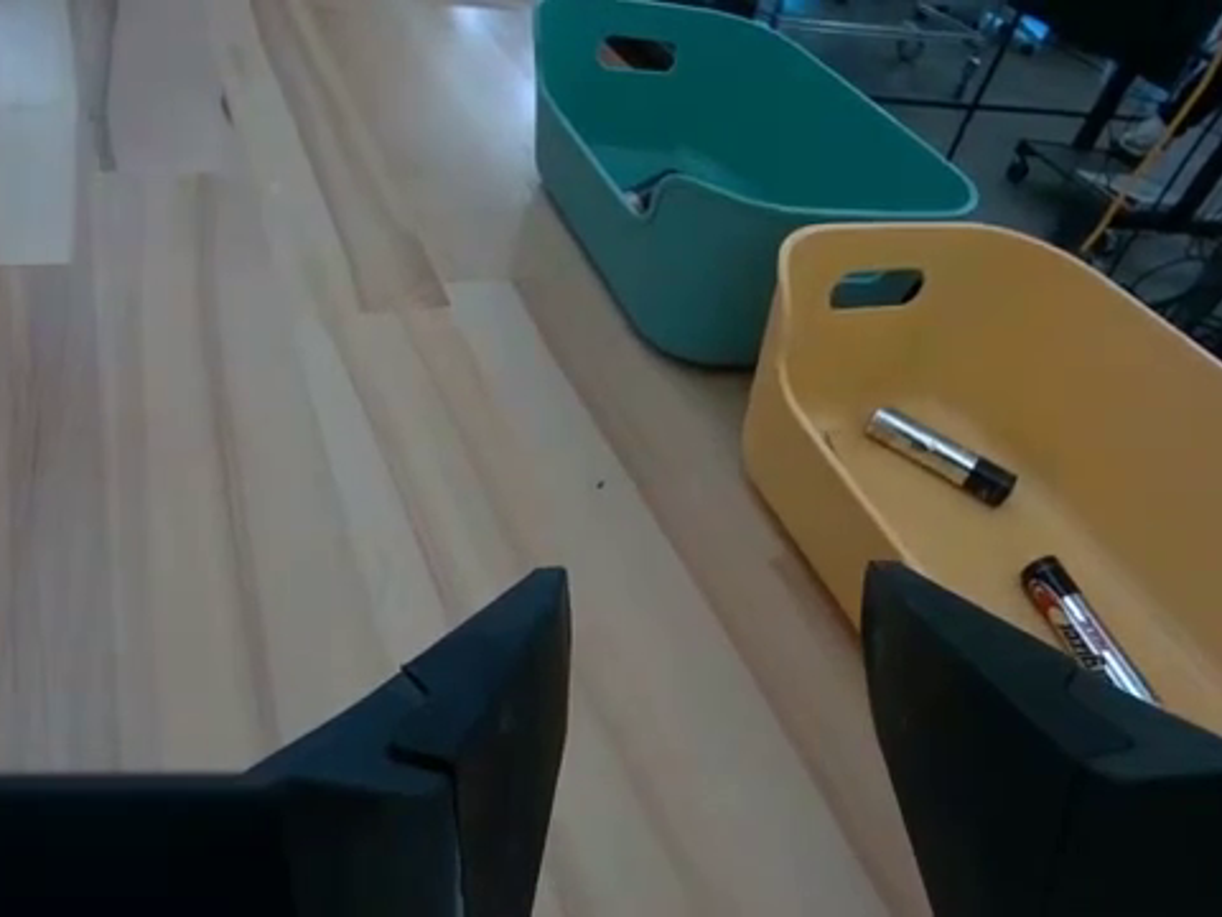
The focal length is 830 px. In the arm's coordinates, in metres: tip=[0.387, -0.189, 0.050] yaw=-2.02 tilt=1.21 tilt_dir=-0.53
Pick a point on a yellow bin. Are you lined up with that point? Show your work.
Yellow bin: pixel (1024, 548)
Spot straight below the gripper: (608, 813)
Error right in the picture ≈ 0.110 m
Error up in the picture ≈ 0.081 m
Picture right, in the arm's axes = (cos(yaw), sin(yaw)) = (cos(-2.02), sin(-2.02)) = (-0.434, -0.901)
Picture up, in the arm's axes = (-sin(yaw), cos(yaw)) = (0.901, -0.434)
Move = error right × picture right + error up × picture up = 0.110 × (-0.434, -0.901) + 0.081 × (0.901, -0.434) = (0.025, -0.134) m
Target = tip + move = (0.387, -0.189) + (0.025, -0.134) = (0.412, -0.323) m
Length of the move = √(0.025² + (-0.134)²) = 0.136 m
Lined up (within 0.02 m)? 0.136 ≥ 0.02, so no
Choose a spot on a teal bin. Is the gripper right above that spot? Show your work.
Teal bin: pixel (734, 166)
Spot straight below the gripper: (608, 813)
Error right in the picture ≈ 0.042 m
Error up in the picture ≈ 0.263 m
Picture right, in the arm's axes = (cos(yaw), sin(yaw)) = (cos(-2.02), sin(-2.02)) = (-0.434, -0.901)
Picture up, in the arm's axes = (-sin(yaw), cos(yaw)) = (0.901, -0.434)
Move = error right × picture right + error up × picture up = 0.042 × (-0.434, -0.901) + 0.263 × (0.901, -0.434) = (0.219, -0.152) m
Target = tip + move = (0.387, -0.189) + (0.219, -0.152) = (0.606, -0.341) m
Length of the move = √(0.219² + (-0.152)²) = 0.267 m
Lined up (within 0.02 m)? 0.267 ≥ 0.02, so no
